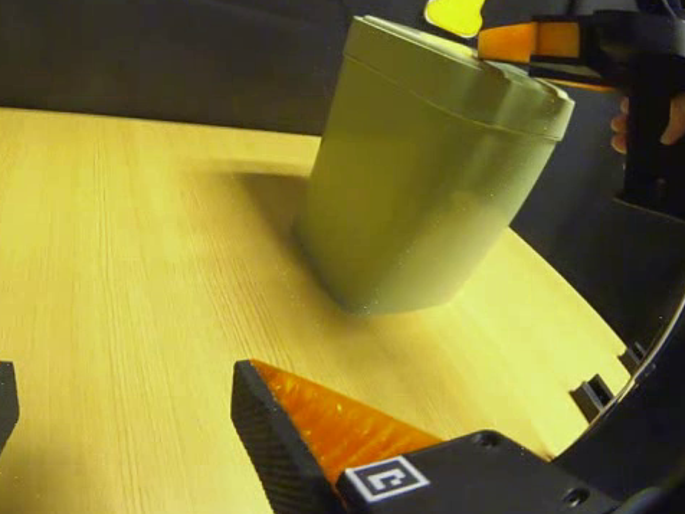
the surface at 62,89 distance from viewpoint ... 528 mm
the olive-green plastic garbage bin near 426,189 distance from the pale wooden table near 2,269 ... 387 mm
point-to-point distance the surface at 222,454–the surface at 25,487 ... 135 mm
the surface at 138,169 distance from the surface at 62,89 ... 191 mm
lens-to-olive-green plastic garbage bin near 426,189 distance ... 401 mm
less depth (the surface at 82,0 vs the pale wooden table near 2,269) ... the pale wooden table near 2,269
distance between the surface at 22,494 and the surface at 334,356 ... 288 mm
nearer item, the surface at 222,454 vs the surface at 334,356 ... the surface at 222,454
